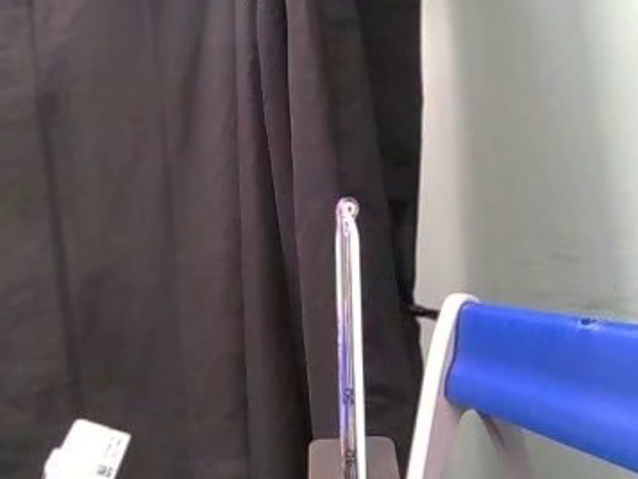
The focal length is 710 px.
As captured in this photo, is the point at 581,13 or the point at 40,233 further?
the point at 40,233

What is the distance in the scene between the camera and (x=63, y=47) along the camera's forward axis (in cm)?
114.9

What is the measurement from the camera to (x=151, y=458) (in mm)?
1164

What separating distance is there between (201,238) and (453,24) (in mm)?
575

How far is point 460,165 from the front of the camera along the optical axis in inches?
49.23

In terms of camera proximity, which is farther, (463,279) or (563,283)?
(463,279)

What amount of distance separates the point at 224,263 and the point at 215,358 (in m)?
0.15

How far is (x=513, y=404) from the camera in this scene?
1.438 ft

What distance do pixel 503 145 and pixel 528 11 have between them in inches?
8.24

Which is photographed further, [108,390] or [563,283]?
[108,390]

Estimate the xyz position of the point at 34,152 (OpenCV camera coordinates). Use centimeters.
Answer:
(-46.8, -14.3, 114.4)

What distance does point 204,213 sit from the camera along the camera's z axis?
1.14m

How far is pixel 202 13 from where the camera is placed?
1.17 metres

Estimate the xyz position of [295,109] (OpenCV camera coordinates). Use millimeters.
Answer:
(-31, -171, 922)

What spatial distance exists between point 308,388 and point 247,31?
0.53 metres

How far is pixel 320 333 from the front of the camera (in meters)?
0.91

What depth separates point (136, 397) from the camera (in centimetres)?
116.2
